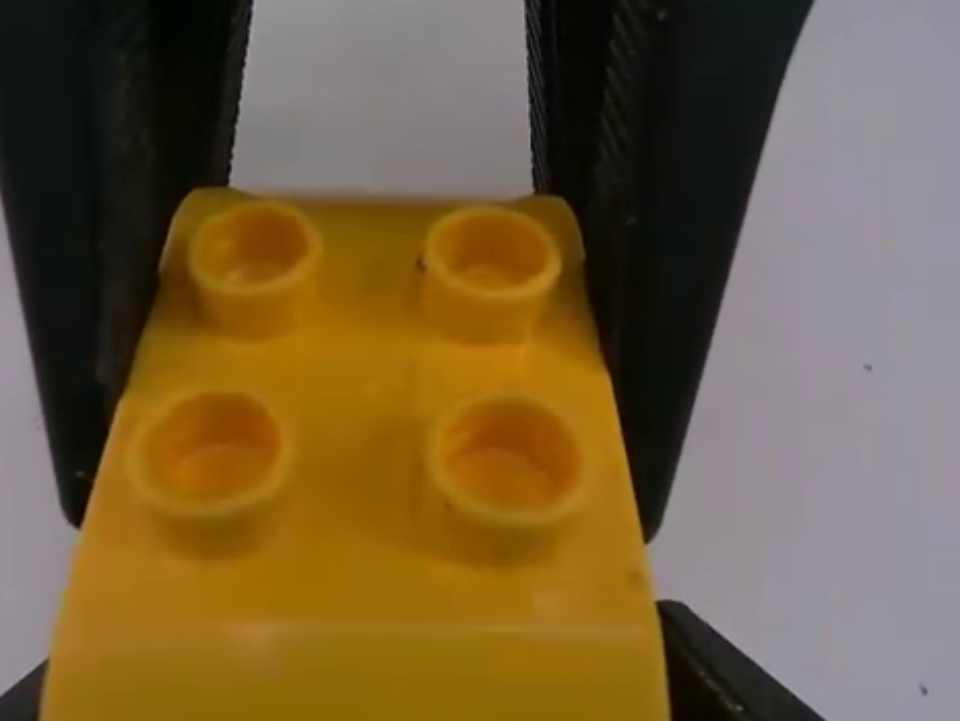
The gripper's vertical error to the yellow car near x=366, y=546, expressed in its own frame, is 4 centimeters up.
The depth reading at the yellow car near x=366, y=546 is 5 centimeters.
